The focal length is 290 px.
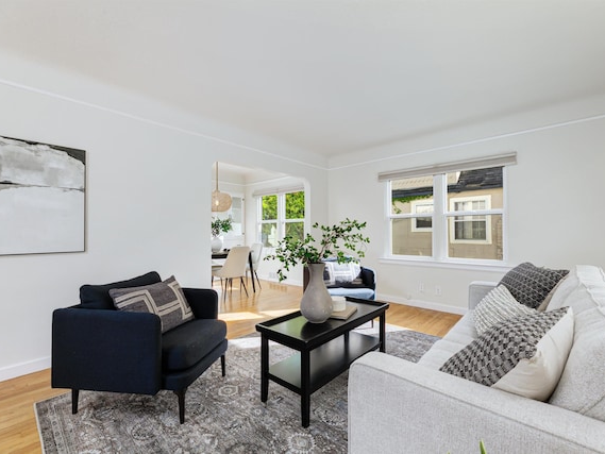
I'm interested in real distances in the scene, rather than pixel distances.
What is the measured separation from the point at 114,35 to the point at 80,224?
1518mm

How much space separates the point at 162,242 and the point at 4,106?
5.08 ft

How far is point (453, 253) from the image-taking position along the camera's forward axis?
3878 mm

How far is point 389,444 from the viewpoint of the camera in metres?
0.89

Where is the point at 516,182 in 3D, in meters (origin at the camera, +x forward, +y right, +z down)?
(3.33, 2.50, -0.52)

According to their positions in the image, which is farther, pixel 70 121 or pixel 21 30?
pixel 70 121

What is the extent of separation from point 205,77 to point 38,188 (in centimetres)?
159

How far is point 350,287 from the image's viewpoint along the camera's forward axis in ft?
11.2

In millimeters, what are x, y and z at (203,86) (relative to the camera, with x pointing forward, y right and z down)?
(2723, -898, -1285)

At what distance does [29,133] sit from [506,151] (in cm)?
466

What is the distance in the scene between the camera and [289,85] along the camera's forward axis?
2682mm

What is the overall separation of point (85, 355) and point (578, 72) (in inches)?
165

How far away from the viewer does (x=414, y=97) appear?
2.90m

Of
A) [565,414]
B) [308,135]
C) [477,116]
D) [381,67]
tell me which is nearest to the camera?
[565,414]

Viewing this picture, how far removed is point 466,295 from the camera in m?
3.67

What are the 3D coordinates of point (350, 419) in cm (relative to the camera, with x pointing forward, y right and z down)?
(101, 17, 67)

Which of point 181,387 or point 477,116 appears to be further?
point 477,116

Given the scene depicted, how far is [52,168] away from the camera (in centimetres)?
246

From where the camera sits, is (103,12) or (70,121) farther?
(70,121)

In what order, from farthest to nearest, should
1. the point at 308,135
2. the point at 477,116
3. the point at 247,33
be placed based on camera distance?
the point at 308,135 → the point at 477,116 → the point at 247,33

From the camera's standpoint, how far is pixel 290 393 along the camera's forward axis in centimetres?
198

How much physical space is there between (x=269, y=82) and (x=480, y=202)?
115 inches

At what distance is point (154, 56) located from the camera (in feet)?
7.48
